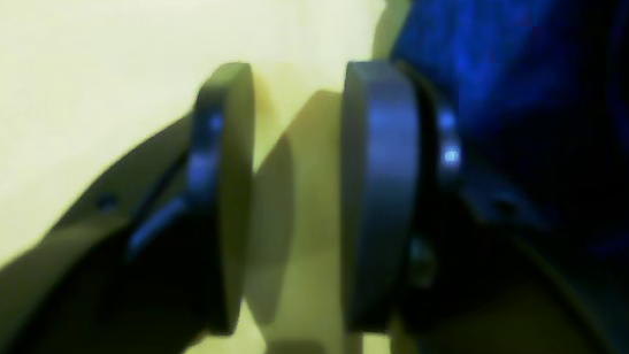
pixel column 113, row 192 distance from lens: 9 centimeters
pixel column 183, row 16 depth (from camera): 11 centimeters
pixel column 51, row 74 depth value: 10 centimeters
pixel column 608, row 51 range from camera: 11 centimeters
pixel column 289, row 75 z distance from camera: 12 centimeters
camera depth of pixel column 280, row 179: 12 centimeters
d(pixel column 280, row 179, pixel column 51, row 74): 4 centimeters
